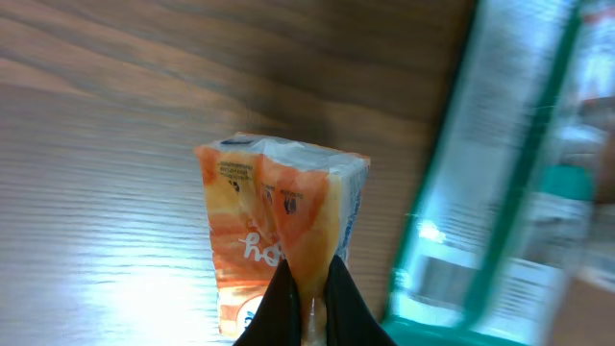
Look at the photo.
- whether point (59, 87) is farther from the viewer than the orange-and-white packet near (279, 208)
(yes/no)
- yes
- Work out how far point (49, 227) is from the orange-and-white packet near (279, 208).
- 144 mm
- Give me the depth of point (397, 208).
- 211 mm
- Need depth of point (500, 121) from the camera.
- 204 mm
